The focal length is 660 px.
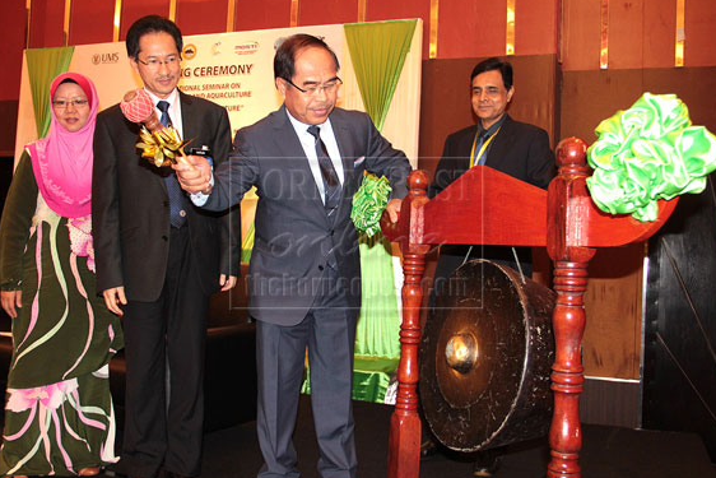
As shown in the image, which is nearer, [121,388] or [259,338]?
[259,338]

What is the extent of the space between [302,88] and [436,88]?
2.79 meters

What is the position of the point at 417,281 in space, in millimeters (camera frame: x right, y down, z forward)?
(189, 134, 2107)

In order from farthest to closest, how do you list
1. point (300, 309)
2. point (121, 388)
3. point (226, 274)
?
point (121, 388) > point (226, 274) > point (300, 309)

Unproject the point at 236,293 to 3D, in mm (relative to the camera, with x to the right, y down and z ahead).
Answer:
(-722, 325, 3920)

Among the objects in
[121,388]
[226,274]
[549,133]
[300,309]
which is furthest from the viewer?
[549,133]

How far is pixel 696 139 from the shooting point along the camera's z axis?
1.23m

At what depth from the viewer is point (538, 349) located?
1.66 meters

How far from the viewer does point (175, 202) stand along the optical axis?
8.24ft

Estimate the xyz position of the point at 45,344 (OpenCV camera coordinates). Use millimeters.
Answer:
(-1303, 440, 2754)

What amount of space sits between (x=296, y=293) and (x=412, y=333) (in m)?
0.41

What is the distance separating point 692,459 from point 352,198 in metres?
2.39

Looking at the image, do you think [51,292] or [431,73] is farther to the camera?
[431,73]

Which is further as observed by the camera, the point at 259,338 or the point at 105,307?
the point at 105,307

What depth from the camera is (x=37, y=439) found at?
275cm

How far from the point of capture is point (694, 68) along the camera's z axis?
13.9 ft

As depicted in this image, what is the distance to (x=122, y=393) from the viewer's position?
314 centimetres

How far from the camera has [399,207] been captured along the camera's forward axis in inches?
84.9

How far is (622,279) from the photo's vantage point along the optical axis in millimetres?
4326

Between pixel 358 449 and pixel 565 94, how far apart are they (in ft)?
8.94

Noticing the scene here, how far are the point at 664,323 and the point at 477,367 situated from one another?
2867mm

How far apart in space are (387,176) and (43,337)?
63.0 inches

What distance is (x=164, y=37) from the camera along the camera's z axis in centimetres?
251
